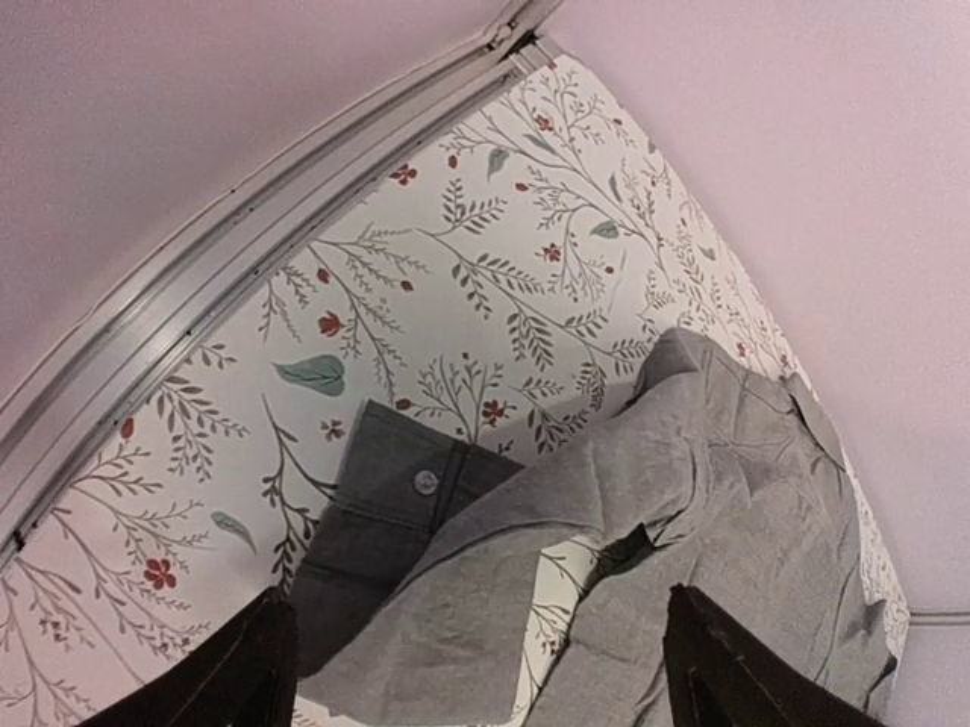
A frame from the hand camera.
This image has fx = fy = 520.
Would carrying the button located at (426, 480) to the grey cloth located at (722, 462) move it farther from the camera or closer to the camera?
a: farther
b: closer
Answer: a: farther
To reach the button located at (426, 480), which way would the grey cloth located at (722, 462) need to slide across the image, right or left?
a: right
b: left
Answer: b: left
